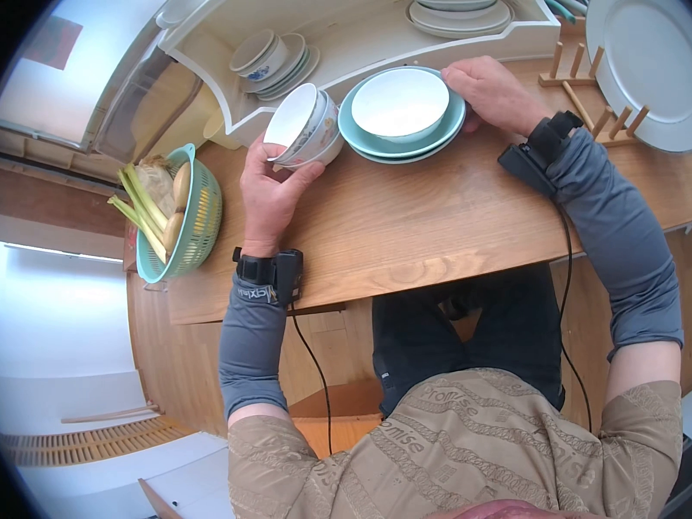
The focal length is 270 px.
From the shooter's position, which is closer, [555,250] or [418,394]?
[555,250]

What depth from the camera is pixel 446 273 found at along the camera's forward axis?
285mm

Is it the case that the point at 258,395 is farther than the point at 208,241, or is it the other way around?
the point at 208,241

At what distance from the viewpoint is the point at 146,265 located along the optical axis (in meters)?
0.449

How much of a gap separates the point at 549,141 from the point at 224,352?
0.474 meters

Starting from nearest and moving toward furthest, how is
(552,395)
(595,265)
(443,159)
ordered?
(595,265) → (443,159) → (552,395)

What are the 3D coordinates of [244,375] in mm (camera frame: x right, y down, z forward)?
(-151, 167, 341)

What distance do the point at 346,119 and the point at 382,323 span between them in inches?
16.71

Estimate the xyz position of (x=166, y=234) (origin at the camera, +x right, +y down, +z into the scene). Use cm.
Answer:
(-31.3, -4.5, 38.3)

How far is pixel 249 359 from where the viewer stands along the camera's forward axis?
1.120ft

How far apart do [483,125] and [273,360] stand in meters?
0.438

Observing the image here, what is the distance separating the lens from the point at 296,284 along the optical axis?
1.112ft

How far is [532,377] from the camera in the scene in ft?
1.305

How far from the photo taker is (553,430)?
15.9cm

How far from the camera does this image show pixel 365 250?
33.2cm

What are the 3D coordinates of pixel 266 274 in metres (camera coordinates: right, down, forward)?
(-0.105, 0.020, 0.341)

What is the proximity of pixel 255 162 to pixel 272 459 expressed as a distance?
343 millimetres

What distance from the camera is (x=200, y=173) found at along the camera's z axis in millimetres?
387

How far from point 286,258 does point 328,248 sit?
0.059 m

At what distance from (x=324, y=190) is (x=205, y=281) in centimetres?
30.9

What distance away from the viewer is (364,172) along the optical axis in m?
0.344

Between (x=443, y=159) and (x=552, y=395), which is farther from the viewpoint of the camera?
(x=552, y=395)

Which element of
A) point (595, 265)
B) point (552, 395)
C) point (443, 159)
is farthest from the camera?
point (552, 395)
